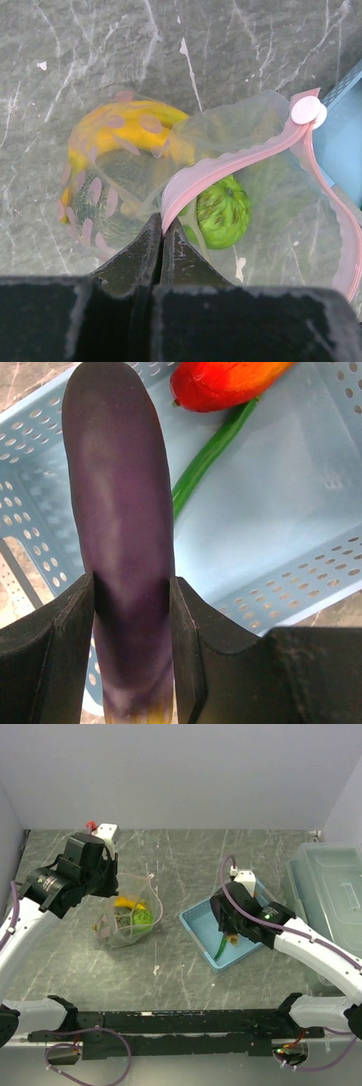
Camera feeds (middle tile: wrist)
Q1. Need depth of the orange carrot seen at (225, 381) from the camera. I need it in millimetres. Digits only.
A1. 231

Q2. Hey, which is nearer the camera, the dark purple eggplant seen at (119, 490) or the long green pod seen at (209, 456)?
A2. dark purple eggplant

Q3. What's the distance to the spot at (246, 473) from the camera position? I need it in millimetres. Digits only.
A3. 287

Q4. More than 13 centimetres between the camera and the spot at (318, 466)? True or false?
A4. true

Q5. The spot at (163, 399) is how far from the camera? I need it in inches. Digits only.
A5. 10.8

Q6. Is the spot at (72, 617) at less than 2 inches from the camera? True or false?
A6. false

